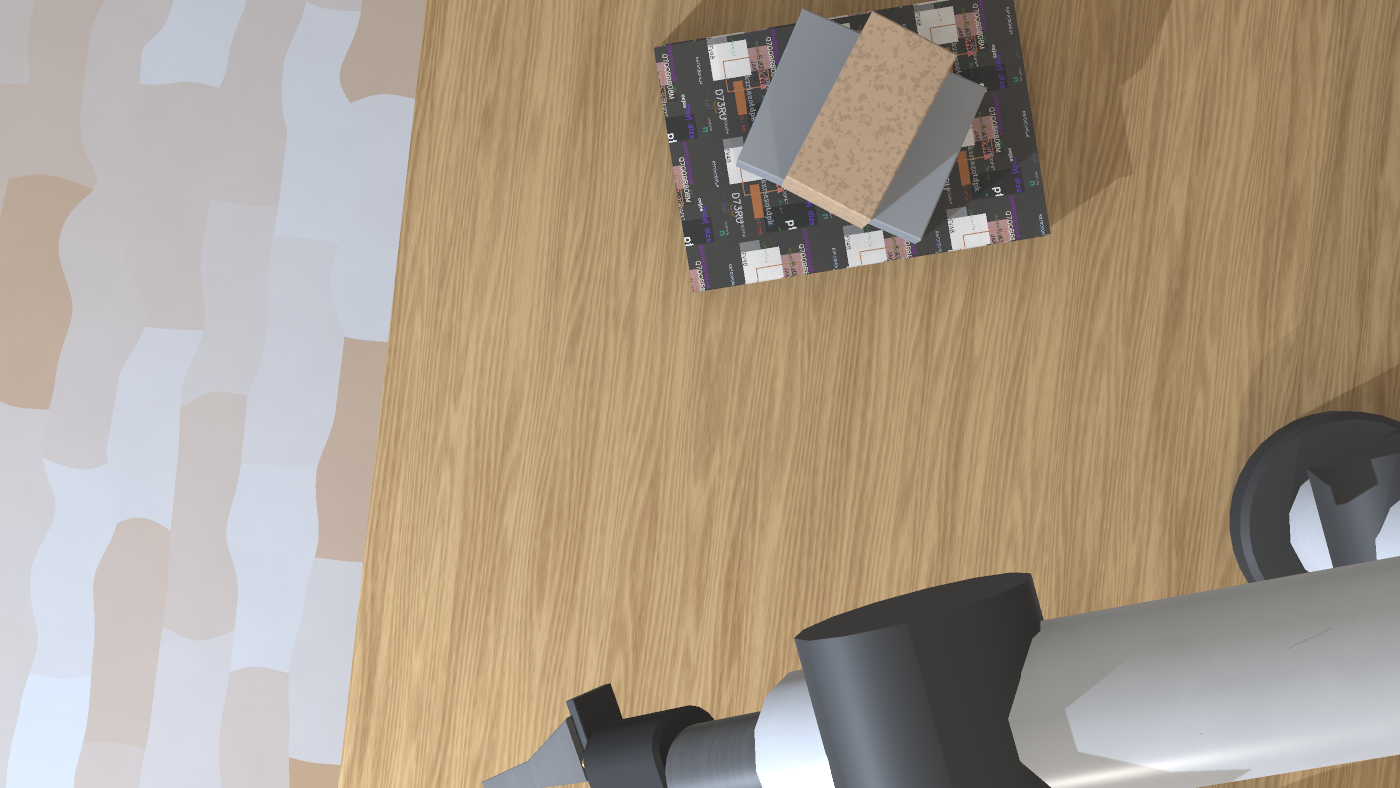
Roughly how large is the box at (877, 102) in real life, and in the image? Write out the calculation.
Real size ≈ 9.7 cm
Edge pixels: (823, 208), (914, 33)
Size in pixels = √((914 - 823)² + (208 - 33)²) = 197 px
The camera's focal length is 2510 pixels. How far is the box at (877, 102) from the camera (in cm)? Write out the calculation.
Depth = focal length · real size / size in pixels = 2510 · 9.7 / 197 = 123.6 cm
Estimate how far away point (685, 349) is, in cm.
135.9
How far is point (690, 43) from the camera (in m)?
1.334
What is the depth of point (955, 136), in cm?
129.6
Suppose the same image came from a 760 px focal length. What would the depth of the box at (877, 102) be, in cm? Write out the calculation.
Depth = focal length · real size / size in pixels = 760 · 9.7 / 197 = 37.4 cm
